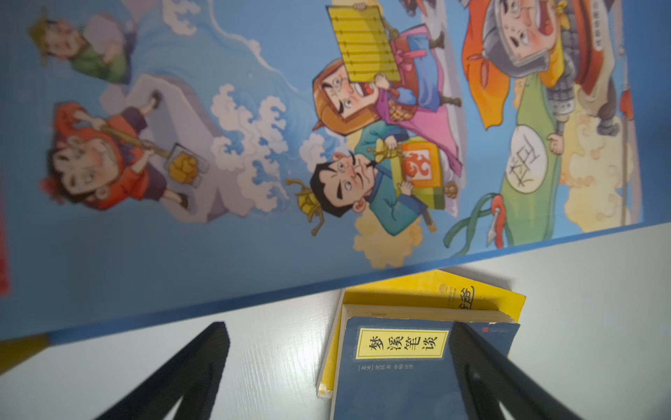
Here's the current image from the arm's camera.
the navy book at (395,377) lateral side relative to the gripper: Right.
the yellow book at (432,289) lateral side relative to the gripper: Right.
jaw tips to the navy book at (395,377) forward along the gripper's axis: 0.072 meters.
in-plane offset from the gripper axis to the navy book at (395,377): Right by 0.058 meters; down by 0.162 meters.
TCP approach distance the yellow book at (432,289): 0.123 meters.
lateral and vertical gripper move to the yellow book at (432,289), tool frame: Right by 0.103 meters; down by 0.104 meters.
